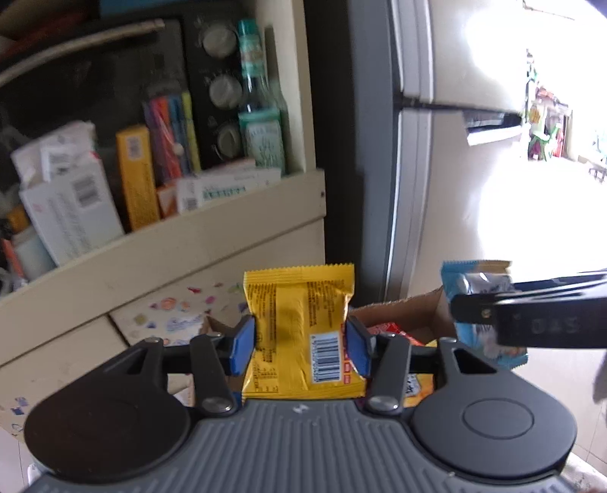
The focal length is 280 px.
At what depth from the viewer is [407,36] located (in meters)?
0.21

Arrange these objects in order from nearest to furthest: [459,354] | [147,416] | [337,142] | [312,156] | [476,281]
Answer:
[147,416], [459,354], [476,281], [312,156], [337,142]

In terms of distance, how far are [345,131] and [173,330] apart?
13.01 inches

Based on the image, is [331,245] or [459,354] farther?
[331,245]

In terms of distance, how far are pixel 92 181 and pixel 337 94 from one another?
0.31 m

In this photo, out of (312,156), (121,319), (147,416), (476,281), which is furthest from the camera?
(312,156)

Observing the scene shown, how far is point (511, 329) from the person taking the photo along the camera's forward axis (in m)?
0.09

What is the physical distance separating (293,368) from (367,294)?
356 mm

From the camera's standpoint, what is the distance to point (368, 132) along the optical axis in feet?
1.09

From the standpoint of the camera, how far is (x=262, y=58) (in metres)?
0.26

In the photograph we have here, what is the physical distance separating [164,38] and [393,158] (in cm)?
30.6

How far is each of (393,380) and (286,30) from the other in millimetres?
324

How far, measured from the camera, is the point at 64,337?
194 millimetres

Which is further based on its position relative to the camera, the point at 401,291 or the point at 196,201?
the point at 401,291

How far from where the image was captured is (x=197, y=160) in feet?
0.98

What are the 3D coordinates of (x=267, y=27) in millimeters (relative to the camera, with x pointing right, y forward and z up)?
(-38, 248, 265)

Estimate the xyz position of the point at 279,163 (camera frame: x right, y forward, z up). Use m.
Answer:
(-0.024, 0.315, 0.105)

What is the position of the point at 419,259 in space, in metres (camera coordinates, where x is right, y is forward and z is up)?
(0.150, 0.334, -0.006)

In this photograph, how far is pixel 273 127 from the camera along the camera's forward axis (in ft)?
0.96

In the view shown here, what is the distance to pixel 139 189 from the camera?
228 millimetres

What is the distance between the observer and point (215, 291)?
0.948 ft

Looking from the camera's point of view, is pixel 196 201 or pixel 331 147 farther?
pixel 331 147

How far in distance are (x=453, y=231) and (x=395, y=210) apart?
0.10 meters
